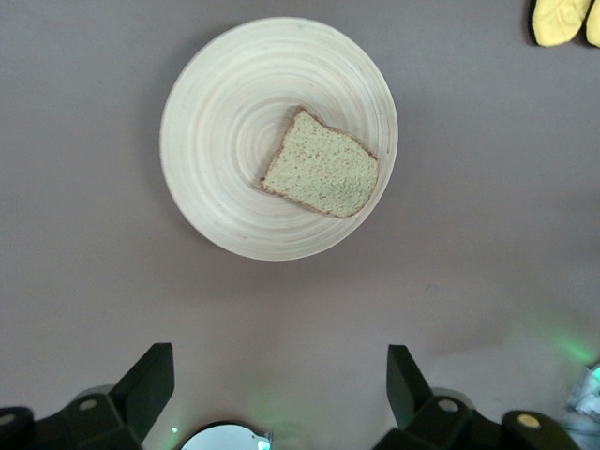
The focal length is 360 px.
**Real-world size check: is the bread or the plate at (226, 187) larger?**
The plate.

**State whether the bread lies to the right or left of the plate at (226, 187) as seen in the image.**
Right.

